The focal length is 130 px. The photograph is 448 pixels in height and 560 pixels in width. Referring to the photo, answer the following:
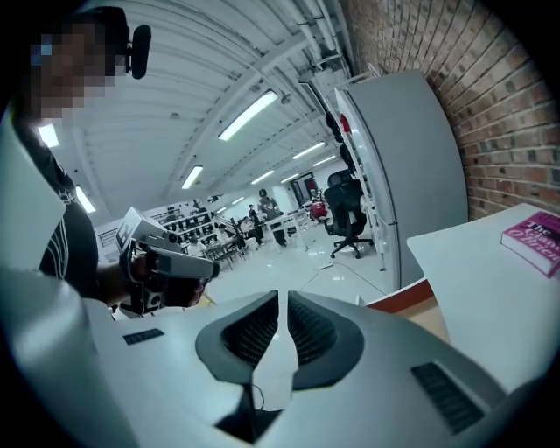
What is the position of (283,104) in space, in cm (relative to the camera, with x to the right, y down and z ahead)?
(3.2, -250.2, 216.3)

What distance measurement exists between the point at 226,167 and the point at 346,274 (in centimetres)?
427.9

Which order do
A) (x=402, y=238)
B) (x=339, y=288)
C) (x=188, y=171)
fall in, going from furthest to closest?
1. (x=188, y=171)
2. (x=339, y=288)
3. (x=402, y=238)

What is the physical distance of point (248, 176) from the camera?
4290 mm

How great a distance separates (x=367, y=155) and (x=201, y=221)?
15.056ft

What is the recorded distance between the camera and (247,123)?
7.810 feet

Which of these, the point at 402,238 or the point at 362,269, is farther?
the point at 362,269

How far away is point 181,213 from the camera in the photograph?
3.722m

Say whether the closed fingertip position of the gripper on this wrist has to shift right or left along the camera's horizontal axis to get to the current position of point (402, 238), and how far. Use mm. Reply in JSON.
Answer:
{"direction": "right", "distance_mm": 721}

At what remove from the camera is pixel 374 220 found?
1.132 meters

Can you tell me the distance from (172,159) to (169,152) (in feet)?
0.918

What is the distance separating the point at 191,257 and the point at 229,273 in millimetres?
3167

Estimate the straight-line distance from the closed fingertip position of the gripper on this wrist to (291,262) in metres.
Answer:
2.379

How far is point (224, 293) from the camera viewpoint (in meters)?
2.018

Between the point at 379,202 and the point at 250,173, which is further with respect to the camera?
the point at 250,173

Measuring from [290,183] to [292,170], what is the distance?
1.577 feet

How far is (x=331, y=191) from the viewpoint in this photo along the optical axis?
5.158 feet

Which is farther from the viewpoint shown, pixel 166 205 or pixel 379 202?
pixel 166 205

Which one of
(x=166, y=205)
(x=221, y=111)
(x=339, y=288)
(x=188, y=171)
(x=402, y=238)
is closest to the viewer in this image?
(x=402, y=238)

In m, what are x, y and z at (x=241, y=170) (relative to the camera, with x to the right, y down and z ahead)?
(-1.310, -1.795, 3.993)

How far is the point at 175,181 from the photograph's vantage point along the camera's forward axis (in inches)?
111.21

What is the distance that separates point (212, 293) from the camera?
214.0cm

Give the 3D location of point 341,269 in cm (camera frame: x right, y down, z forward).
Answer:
(78.2, 56.7, 158.5)

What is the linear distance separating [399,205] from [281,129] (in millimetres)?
3536

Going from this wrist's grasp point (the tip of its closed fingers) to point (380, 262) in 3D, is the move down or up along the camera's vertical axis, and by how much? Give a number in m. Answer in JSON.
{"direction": "down", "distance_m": 0.341}

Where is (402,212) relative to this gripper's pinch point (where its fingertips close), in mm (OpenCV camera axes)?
(683, -127, 474)

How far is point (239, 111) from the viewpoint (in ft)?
6.342
